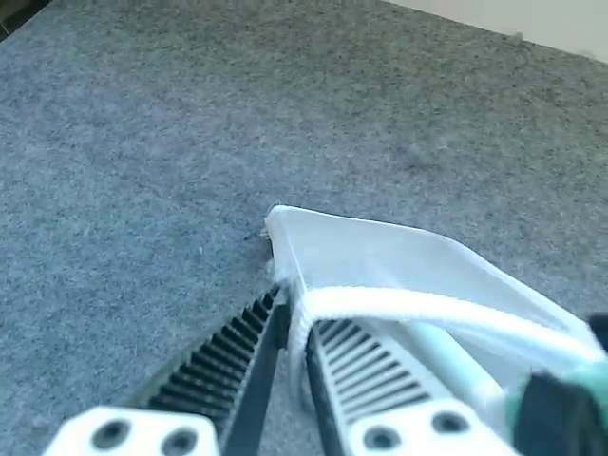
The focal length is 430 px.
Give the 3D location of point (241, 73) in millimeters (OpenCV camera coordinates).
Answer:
(-58, -144, 398)

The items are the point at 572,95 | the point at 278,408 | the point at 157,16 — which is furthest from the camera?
the point at 157,16

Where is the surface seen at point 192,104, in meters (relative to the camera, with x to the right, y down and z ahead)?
(-0.098, -0.109, 0.379)

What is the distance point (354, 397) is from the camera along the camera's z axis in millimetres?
89

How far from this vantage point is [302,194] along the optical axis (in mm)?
333

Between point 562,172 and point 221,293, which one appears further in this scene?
point 562,172

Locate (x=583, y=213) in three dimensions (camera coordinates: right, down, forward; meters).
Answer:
(0.209, -0.012, 0.321)

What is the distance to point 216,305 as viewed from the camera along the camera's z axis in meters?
0.290

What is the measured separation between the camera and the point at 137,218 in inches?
12.78

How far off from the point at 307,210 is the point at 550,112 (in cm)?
23.0

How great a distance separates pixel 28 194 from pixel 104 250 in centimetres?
8.6

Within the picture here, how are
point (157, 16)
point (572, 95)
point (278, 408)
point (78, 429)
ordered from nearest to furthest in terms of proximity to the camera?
point (78, 429), point (278, 408), point (572, 95), point (157, 16)

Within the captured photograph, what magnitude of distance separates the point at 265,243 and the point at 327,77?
0.580ft

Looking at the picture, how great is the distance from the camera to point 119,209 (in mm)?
328

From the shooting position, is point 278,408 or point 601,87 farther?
point 601,87

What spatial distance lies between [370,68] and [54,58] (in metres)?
0.300

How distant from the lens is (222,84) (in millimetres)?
391

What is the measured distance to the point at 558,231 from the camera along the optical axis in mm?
314

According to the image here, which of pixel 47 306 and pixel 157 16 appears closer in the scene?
pixel 47 306

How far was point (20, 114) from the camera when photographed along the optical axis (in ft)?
1.237

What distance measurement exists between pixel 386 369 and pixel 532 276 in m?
0.244

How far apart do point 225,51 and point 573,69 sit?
1.059 ft

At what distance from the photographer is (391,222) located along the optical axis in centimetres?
31.9
